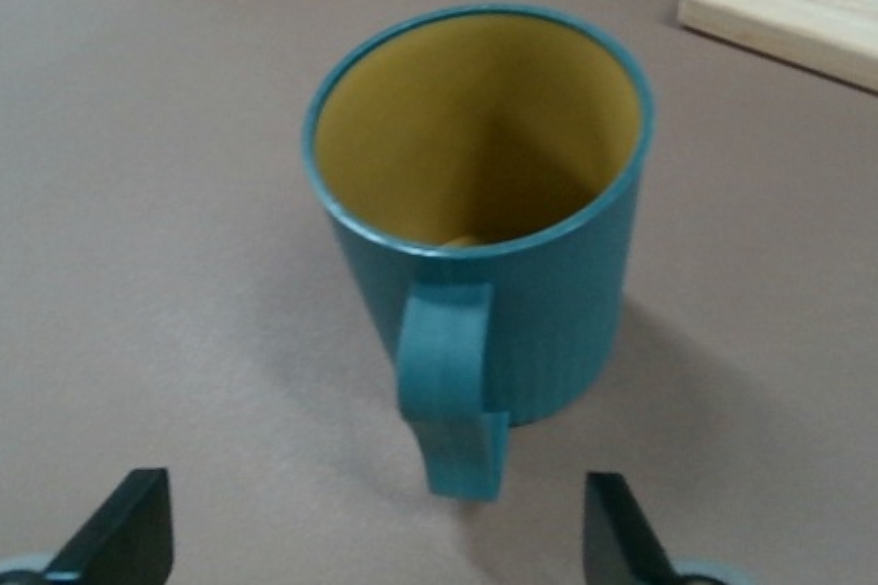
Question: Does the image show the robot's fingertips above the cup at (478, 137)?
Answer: No.

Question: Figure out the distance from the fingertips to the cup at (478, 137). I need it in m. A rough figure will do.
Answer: The distance separating the cup at (478, 137) from the fingertips is 0.12m.

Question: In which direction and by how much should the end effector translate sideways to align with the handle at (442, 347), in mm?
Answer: Lining my fingers up with the handle at (442, 347) takes a sideways move of 14mm to the right.

